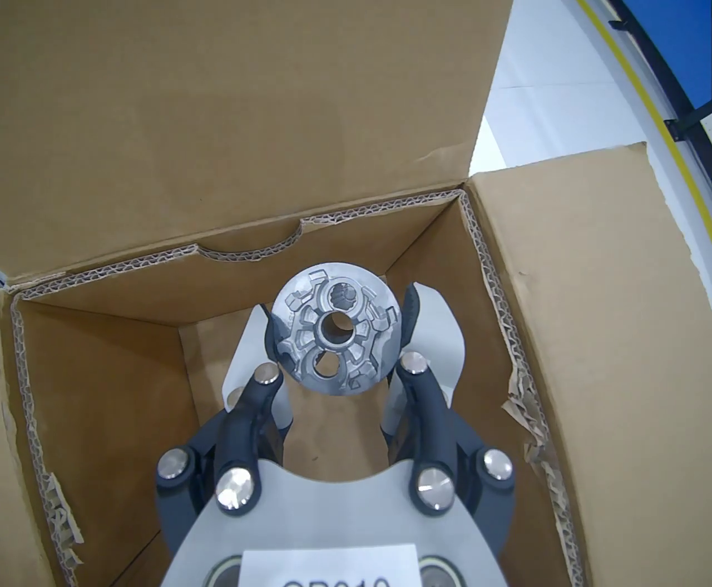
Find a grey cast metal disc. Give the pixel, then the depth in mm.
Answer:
[336,336], 113 mm

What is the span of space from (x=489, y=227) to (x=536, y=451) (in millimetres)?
120

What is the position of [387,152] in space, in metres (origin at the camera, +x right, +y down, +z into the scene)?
(0.019, -0.067, 0.127)

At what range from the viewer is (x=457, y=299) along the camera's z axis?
6.80 inches

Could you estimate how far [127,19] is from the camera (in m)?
0.07

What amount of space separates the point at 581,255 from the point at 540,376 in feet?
0.24

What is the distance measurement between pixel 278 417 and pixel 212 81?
0.371 feet

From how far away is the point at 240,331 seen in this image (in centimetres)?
26.3

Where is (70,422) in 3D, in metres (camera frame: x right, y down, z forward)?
(-0.144, 0.067, 0.129)

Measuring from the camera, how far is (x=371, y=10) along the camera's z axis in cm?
7.9

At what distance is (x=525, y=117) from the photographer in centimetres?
116.5

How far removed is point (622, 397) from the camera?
0.13 meters

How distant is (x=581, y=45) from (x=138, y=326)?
7.798 ft

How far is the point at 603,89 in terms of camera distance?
1.30 meters

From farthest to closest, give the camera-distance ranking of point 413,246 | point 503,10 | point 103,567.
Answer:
point 413,246 → point 103,567 → point 503,10

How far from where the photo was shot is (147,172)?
0.10 metres

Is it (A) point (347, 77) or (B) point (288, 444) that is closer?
(A) point (347, 77)

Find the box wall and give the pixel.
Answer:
[223,139]

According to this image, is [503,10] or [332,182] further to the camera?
[332,182]

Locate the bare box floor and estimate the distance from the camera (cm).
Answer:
(334,444), 25.6 cm
